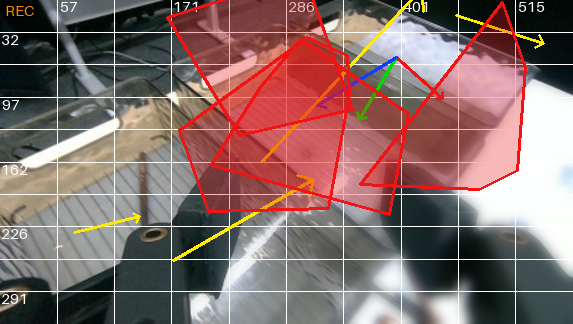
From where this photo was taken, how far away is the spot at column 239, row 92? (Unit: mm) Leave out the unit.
367
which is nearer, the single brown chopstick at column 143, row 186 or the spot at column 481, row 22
single brown chopstick at column 143, row 186
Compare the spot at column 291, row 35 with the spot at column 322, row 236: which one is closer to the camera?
spot at column 322, row 236
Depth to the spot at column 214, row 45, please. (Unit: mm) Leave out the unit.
1611
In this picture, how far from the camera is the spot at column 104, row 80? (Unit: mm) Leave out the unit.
1357
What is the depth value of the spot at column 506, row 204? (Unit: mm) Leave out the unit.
304
